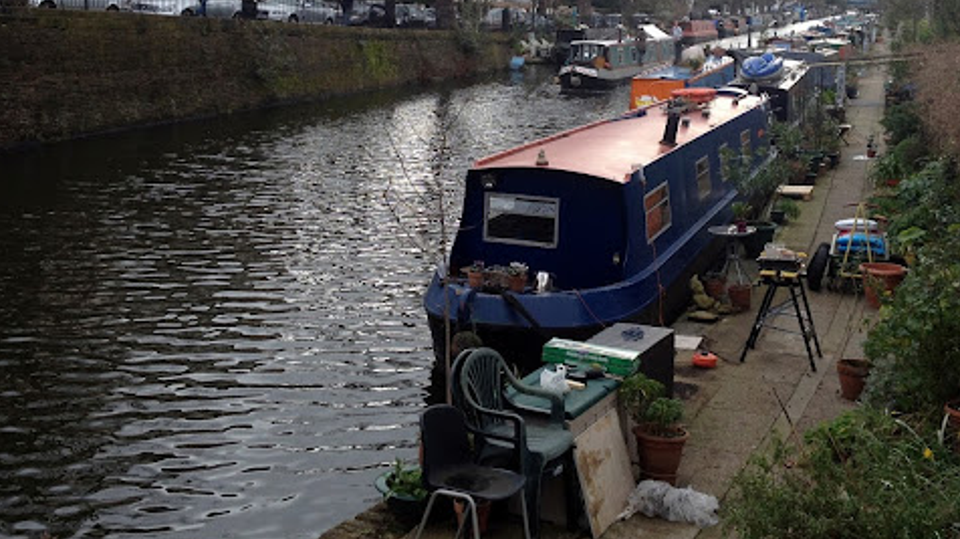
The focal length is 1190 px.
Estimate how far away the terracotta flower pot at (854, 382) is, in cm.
943.8
